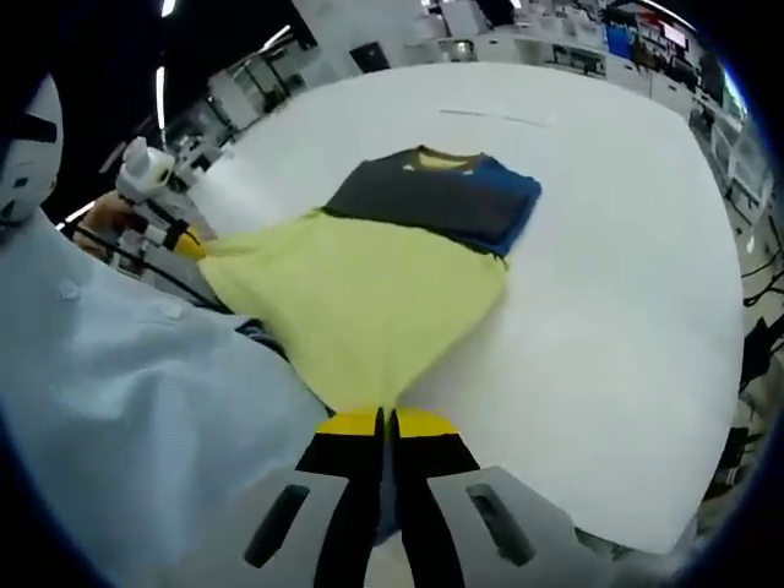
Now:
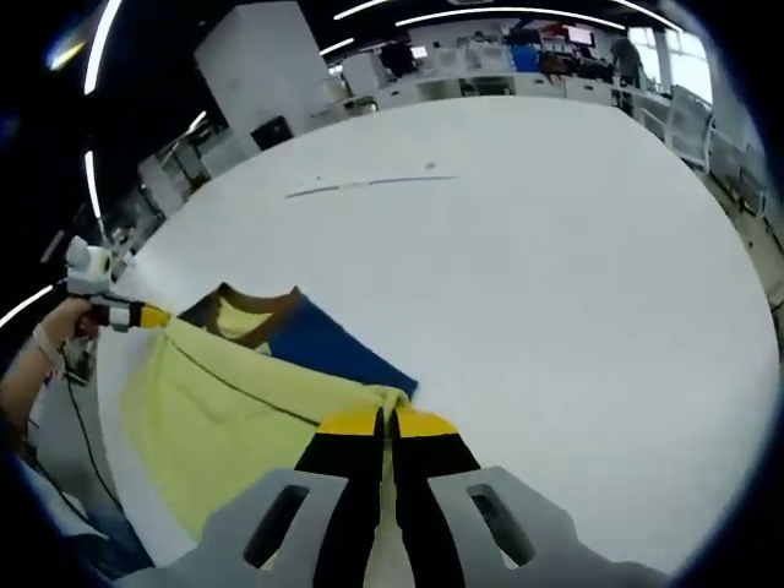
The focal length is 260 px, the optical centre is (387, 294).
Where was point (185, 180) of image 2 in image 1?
[259, 94]
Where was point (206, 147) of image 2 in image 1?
[283, 64]
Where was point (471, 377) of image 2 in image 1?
[565, 198]
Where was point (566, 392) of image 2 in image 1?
[599, 212]
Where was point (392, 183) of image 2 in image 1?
[521, 121]
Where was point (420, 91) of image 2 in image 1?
[517, 46]
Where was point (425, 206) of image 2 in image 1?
[542, 138]
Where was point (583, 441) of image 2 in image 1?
[606, 228]
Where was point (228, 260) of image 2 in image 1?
[405, 138]
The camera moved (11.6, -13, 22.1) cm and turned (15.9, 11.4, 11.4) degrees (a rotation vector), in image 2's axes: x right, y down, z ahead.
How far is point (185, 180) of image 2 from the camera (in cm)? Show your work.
Same point in image 1: (259, 94)
Lens distortion: too large to triangulate
Depth by eye ≈ 429.2 cm
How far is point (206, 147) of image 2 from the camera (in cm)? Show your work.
Same point in image 1: (283, 64)
Lens distortion: too large to triangulate
Depth by eye ≈ 395.8 cm
